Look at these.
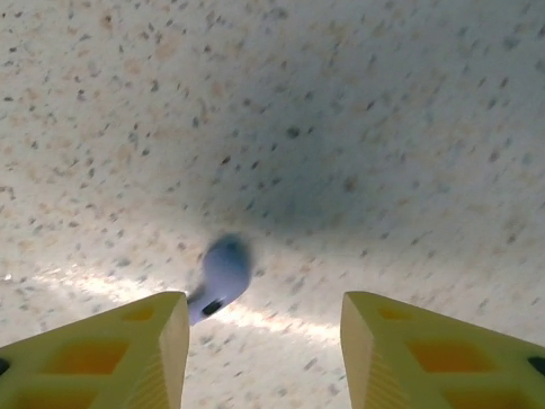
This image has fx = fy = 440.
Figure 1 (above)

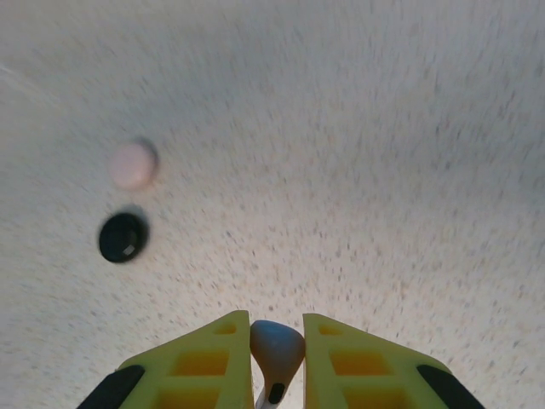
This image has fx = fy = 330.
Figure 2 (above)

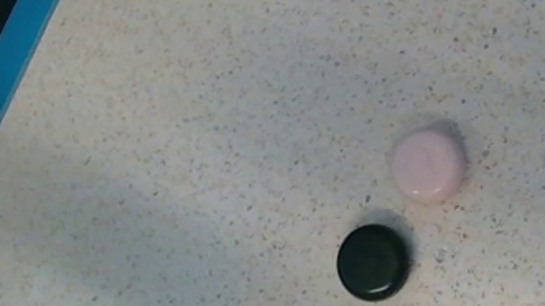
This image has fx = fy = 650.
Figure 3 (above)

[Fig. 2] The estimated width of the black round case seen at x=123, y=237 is 0.047 m.
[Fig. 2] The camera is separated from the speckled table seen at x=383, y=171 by 0.273 m.
